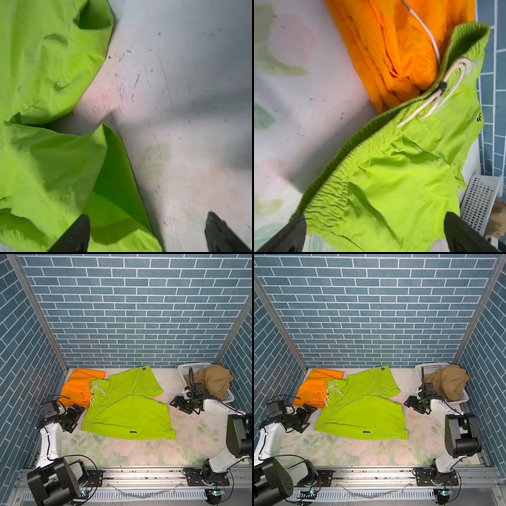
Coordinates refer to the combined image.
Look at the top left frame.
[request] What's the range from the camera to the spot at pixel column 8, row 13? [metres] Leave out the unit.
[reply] 0.312
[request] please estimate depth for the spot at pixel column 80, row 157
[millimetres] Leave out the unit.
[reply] 171
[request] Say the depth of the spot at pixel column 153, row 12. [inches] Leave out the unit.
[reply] 5.7
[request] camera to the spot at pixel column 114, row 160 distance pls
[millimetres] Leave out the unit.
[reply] 179
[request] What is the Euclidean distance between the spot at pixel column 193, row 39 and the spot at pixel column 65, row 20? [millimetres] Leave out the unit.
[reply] 180
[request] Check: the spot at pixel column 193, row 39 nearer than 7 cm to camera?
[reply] No.
